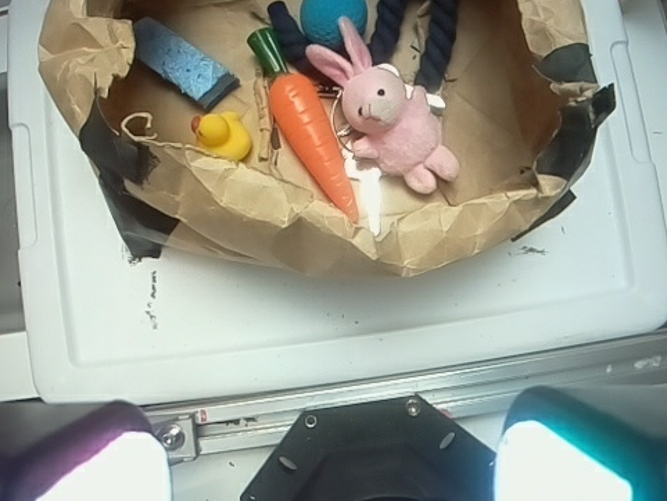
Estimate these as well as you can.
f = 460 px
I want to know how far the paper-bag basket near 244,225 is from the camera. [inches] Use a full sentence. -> Judging by eye, the paper-bag basket near 244,225 is 7.0 inches from the camera.
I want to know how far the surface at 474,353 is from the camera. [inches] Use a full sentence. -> Judging by eye, the surface at 474,353 is 11.1 inches from the camera.
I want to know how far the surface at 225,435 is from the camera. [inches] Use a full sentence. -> Judging by eye, the surface at 225,435 is 11.0 inches from the camera.
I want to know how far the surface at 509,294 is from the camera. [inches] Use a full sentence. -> Judging by eye, the surface at 509,294 is 11.2 inches from the camera.
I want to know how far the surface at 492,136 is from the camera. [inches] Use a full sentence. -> Judging by eye, the surface at 492,136 is 11.3 inches from the camera.
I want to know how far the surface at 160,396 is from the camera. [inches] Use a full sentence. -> Judging by eye, the surface at 160,396 is 10.9 inches from the camera.
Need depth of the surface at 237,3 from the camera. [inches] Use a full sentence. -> The surface at 237,3 appears at a camera distance of 11.6 inches.
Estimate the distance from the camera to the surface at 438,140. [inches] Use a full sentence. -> The camera depth at the surface at 438,140 is 10.7 inches.
